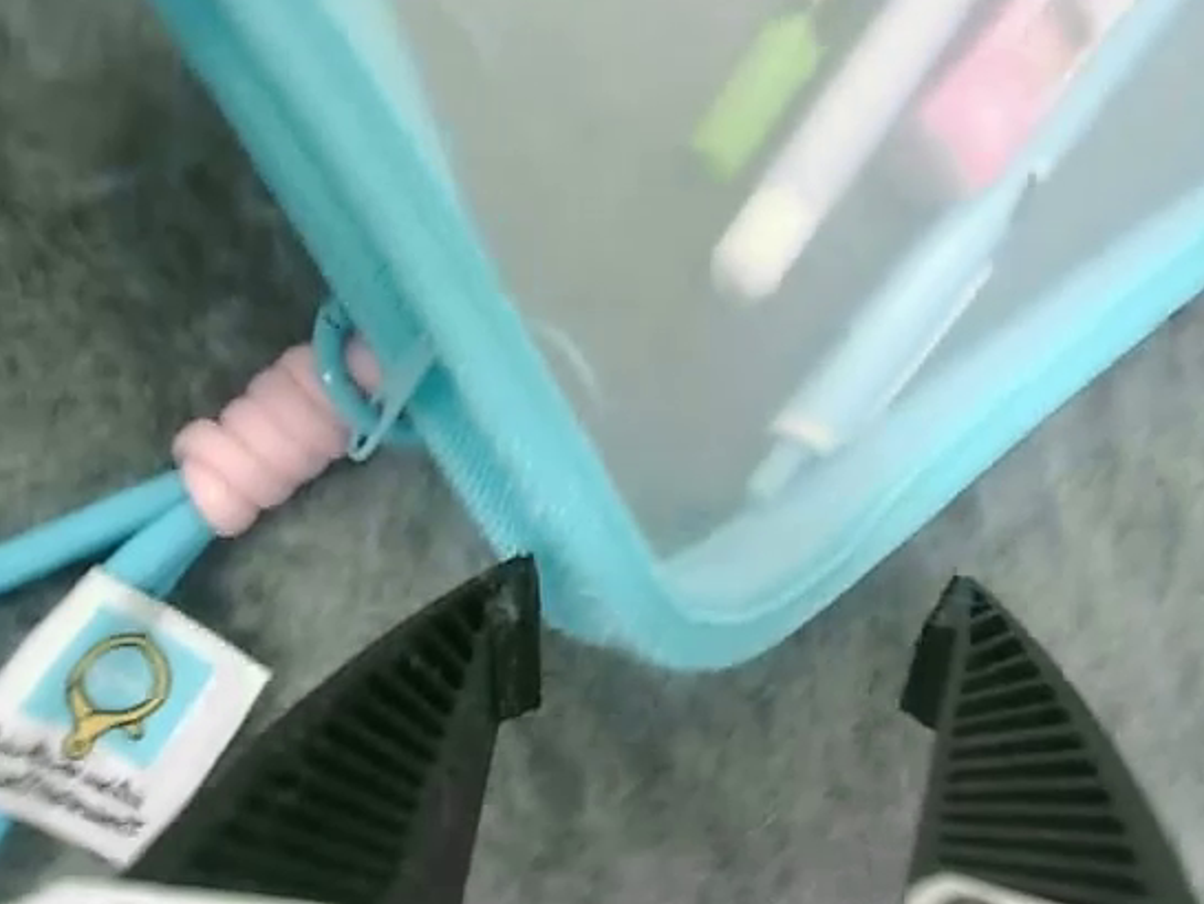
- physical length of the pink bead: 2.3 cm
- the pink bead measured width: 1.5 cm
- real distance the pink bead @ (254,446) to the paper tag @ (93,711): 4.0 cm
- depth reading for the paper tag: 13.2 cm
